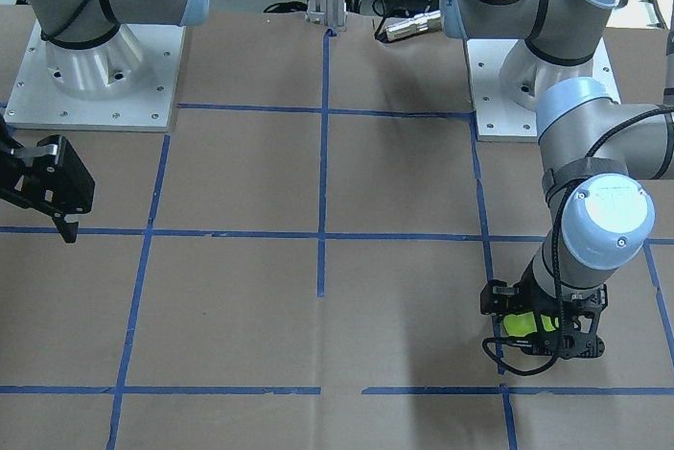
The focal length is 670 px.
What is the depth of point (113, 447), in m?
0.80
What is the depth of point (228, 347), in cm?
87.4
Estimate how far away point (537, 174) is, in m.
1.05
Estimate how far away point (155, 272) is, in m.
0.93
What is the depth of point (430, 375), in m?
0.87
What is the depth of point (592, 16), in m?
0.95
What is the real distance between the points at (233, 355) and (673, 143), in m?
0.57
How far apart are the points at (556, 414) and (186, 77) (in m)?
0.79
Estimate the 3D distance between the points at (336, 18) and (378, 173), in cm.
34.2
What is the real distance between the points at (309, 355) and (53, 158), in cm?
47.0
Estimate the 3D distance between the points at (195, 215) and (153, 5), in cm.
29.4
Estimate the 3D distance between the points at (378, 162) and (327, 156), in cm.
8.0
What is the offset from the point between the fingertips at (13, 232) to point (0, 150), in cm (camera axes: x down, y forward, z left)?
-4.6, -9.8, -4.4
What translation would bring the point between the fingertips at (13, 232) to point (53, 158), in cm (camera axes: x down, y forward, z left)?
-4.3, -8.6, -7.3
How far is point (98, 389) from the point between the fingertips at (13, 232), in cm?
34.5
